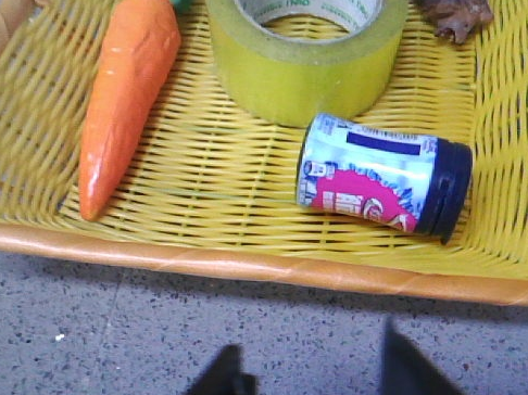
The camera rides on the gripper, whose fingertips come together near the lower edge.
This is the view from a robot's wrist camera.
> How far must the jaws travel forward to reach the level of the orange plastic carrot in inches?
7.8
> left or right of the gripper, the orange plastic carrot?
left
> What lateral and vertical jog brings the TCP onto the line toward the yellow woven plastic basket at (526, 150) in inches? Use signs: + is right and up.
[4.2, 0.6]
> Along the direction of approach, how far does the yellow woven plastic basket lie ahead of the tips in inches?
6.7
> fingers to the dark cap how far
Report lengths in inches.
5.9
